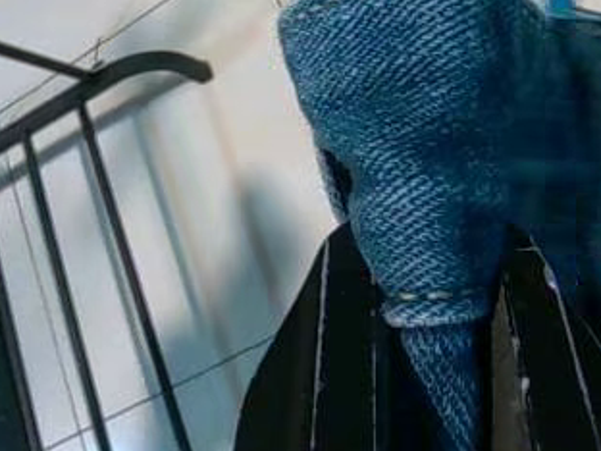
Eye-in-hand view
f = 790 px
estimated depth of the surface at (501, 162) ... 8.2cm
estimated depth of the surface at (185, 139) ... 106.8cm
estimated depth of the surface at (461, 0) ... 7.3cm
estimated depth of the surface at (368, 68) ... 7.7cm
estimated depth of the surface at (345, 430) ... 7.2cm
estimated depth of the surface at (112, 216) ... 110.6cm
